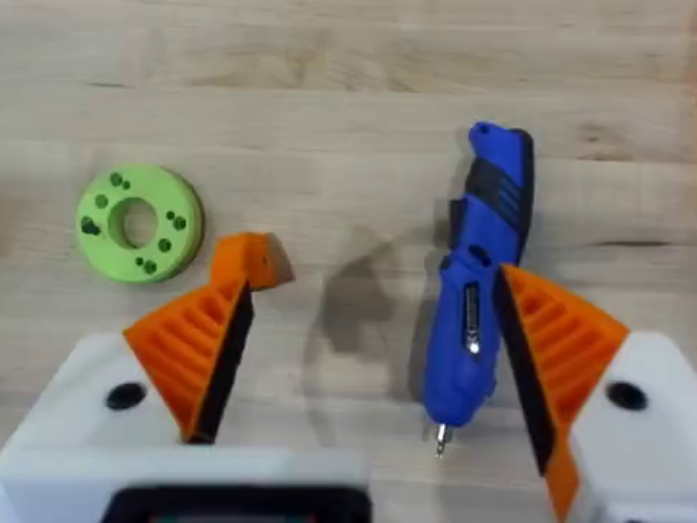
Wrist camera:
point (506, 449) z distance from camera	14.9 in
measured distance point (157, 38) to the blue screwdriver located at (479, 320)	12.5 in
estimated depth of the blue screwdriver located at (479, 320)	13.3 in
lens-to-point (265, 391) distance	15.6 in
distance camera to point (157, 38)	16.0 in
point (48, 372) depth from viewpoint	16.2 in
